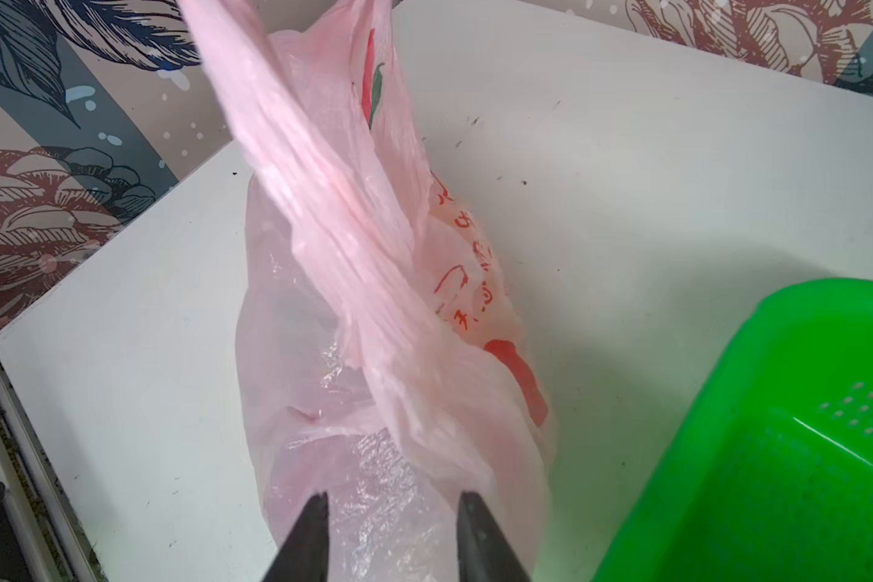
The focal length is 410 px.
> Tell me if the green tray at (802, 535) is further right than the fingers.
yes
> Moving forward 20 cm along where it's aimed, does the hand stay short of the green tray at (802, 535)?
no
